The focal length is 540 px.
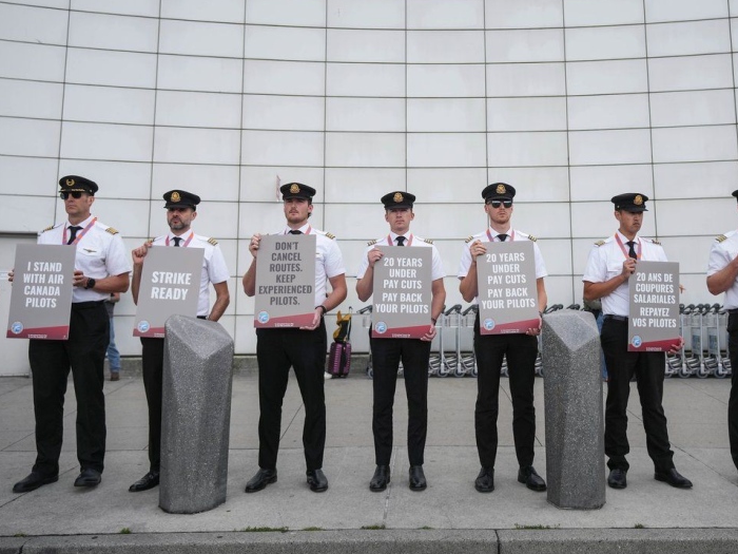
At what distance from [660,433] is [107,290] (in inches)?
179

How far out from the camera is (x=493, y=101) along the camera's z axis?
10603mm

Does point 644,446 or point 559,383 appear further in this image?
point 644,446

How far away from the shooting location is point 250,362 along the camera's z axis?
10.4 m

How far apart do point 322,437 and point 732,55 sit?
1100 centimetres

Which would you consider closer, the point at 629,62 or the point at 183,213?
the point at 183,213

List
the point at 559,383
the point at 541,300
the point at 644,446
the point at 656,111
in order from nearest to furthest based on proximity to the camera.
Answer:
1. the point at 559,383
2. the point at 541,300
3. the point at 644,446
4. the point at 656,111

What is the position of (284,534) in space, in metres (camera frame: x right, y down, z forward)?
(-0.51, 1.57, 3.36)

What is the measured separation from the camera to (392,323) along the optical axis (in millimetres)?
4191

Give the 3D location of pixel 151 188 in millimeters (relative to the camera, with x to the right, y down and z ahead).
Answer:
(-4094, -1683, 10804)

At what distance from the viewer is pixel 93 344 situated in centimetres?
457

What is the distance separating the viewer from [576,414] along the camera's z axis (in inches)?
137

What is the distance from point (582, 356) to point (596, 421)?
45 centimetres

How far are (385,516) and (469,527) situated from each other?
0.57 m

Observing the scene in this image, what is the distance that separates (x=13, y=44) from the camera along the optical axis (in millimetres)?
10910

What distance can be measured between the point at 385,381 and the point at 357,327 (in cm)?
638

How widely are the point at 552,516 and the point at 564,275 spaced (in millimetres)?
7496

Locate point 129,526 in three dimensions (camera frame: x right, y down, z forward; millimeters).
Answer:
(-1497, 1573, 3587)

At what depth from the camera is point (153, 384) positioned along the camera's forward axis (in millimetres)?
4404

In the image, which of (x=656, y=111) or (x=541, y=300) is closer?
(x=541, y=300)

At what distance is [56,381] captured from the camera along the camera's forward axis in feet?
15.0

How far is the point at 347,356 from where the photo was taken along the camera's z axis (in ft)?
32.3

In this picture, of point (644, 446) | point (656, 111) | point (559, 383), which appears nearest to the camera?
point (559, 383)
